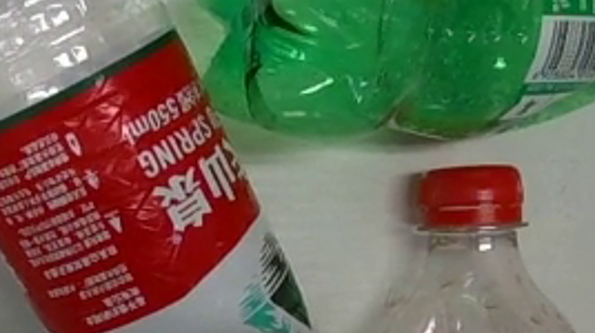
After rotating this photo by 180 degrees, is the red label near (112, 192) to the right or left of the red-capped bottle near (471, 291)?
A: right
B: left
A: right
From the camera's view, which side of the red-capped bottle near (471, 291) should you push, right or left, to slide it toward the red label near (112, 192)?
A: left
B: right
B: right
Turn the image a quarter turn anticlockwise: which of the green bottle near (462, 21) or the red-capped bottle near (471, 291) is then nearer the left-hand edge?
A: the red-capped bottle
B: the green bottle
B: the green bottle
